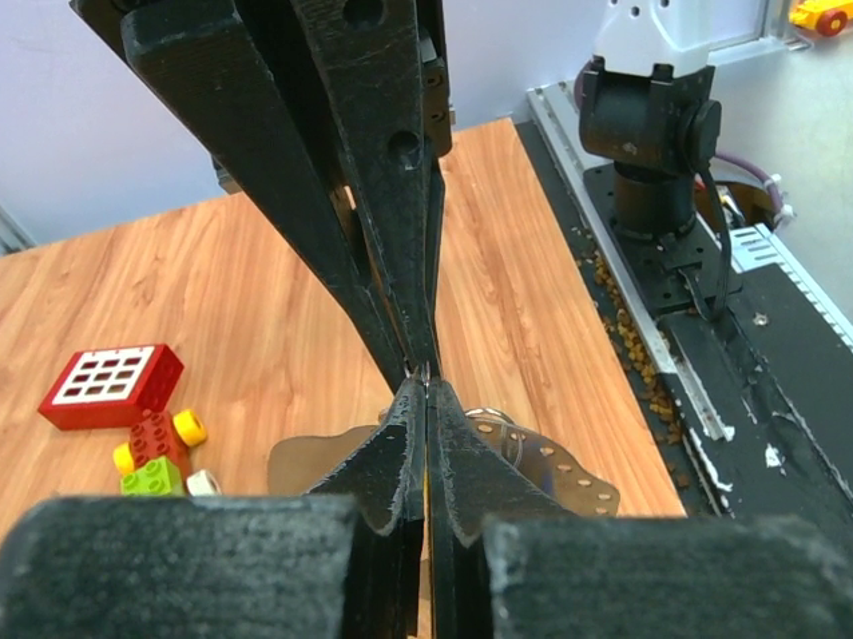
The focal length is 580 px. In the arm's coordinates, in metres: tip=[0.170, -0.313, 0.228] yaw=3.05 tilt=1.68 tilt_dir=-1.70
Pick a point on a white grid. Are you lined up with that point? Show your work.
White grid: pixel (103, 377)
Where the gripper would land, going straight down: below the picture
Offset right in the picture ≈ -0.333 m
Offset up in the picture ≈ 0.216 m
Picture right, in the arm's axes = (cos(yaw), sin(yaw)) = (cos(3.05), sin(3.05)) = (-0.996, 0.091)
Picture up, in the arm's axes = (-sin(yaw), cos(yaw)) = (-0.091, -0.996)
Move = offset right * picture right + offset up * picture up = -0.333 * (-0.996, 0.091) + 0.216 * (-0.091, -0.996) = (0.312, -0.245) m
New position = tip + move = (0.170, -0.313) + (0.312, -0.245) = (0.482, -0.558) m
Length of the move = sqrt(0.312^2 + (-0.245)^2) = 0.397 m
Lined up (within 0.02 m)? 0.397 >= 0.02, so no
